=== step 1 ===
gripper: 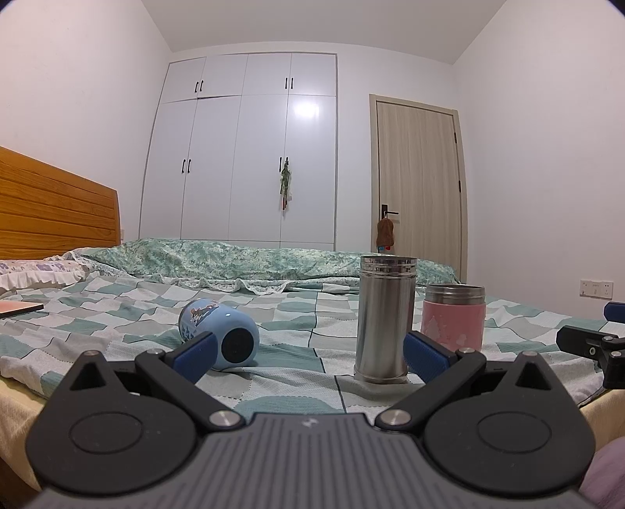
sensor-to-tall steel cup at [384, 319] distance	0.30 meters
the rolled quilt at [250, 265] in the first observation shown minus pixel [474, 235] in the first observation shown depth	-1.12 meters
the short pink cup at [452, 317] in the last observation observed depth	0.30 meters
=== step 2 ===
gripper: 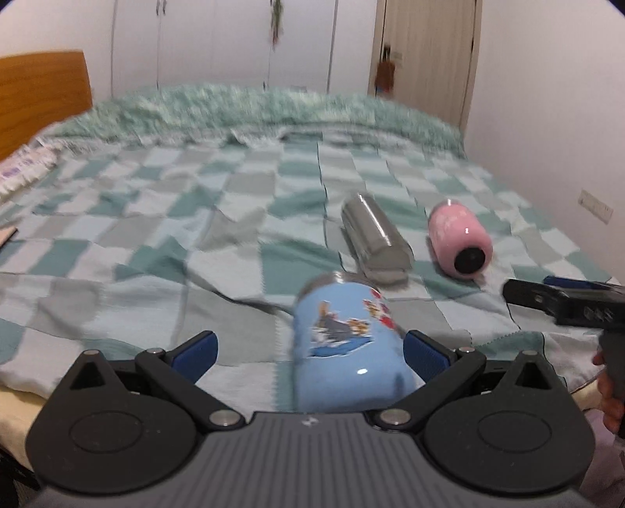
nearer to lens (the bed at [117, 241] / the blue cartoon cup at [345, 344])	the blue cartoon cup
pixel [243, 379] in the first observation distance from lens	0.31 meters
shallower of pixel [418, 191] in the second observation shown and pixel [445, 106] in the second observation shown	pixel [418, 191] in the second observation shown
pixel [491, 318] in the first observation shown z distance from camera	0.57 meters
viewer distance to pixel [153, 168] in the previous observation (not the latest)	2.31 meters
